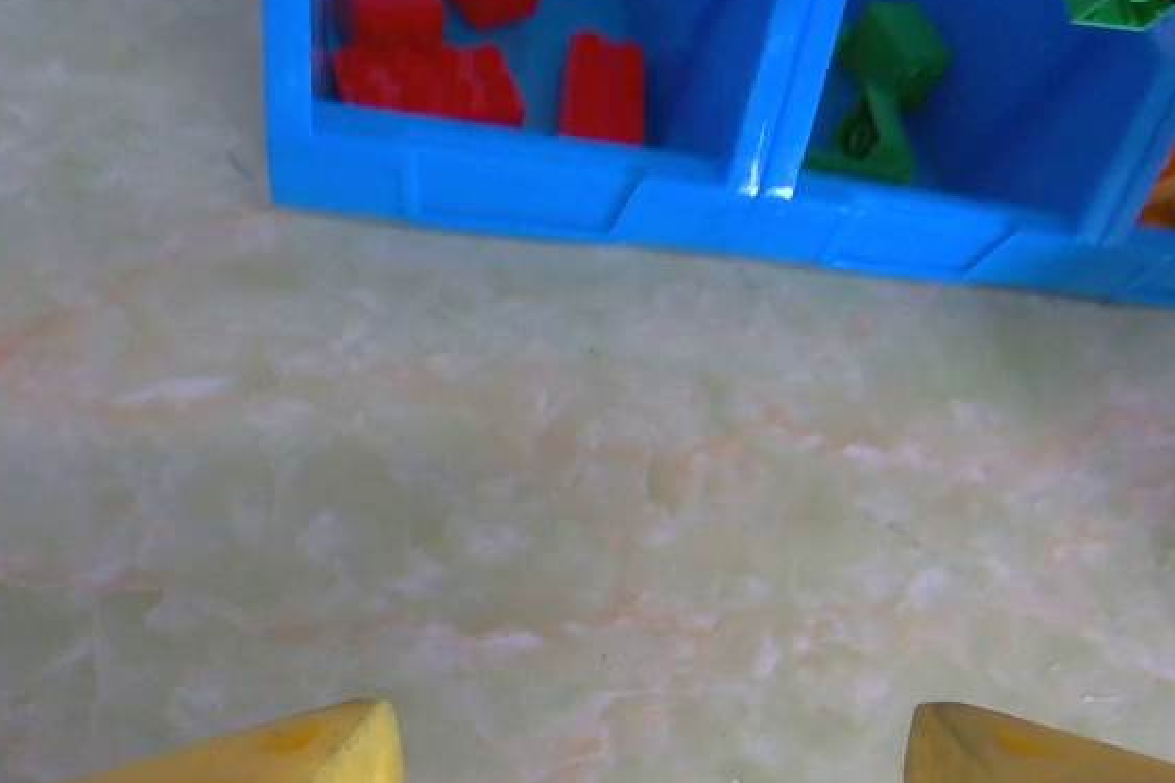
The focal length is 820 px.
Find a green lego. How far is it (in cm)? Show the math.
Pixel: (896, 51)
Endpoints: (861, 17), (930, 86)
Size in the image = sqrt((930 - 861)^2 + (86 - 17)^2) = 98 px
Physical size: about 4.7 cm
Depth = focal length * physical size / size in the image = 820 * 4.7 / 98 = 39.3 cm
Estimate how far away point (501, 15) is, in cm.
33.9
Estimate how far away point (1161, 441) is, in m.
0.373
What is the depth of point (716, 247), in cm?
30.1
